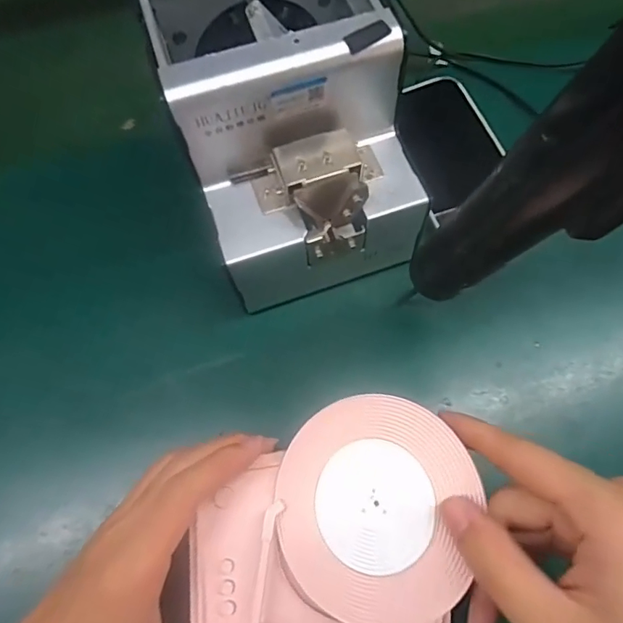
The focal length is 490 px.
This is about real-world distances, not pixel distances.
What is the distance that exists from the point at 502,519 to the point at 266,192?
20.7 centimetres

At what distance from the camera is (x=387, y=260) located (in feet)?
1.088

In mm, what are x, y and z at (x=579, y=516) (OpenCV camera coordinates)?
(103, 78, 189)

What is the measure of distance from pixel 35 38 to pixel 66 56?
0.031 metres

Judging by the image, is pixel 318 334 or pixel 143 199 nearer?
pixel 143 199

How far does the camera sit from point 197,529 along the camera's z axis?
10.41 inches

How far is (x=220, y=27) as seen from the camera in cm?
29.3

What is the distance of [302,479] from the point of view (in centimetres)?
26.0

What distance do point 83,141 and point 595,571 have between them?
561 mm

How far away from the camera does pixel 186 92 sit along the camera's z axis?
0.232 metres

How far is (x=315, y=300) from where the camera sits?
2.378 ft

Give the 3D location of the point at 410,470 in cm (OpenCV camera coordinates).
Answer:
(4.9, 7.6, 24.1)

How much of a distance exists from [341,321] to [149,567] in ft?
1.730

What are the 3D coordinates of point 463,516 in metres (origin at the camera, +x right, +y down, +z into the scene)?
(0.066, 0.087, 0.214)

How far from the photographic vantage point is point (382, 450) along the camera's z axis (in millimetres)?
249

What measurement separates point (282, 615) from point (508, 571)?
0.117 meters

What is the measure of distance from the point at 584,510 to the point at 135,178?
565 mm

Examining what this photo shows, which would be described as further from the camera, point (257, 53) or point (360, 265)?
point (360, 265)

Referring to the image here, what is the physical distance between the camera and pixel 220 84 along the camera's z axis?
0.766 feet

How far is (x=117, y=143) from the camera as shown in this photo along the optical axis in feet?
1.797

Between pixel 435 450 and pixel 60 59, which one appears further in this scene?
pixel 60 59

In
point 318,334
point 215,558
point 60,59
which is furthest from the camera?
point 318,334

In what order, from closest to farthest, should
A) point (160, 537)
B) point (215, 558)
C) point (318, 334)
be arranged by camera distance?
point (160, 537) < point (215, 558) < point (318, 334)
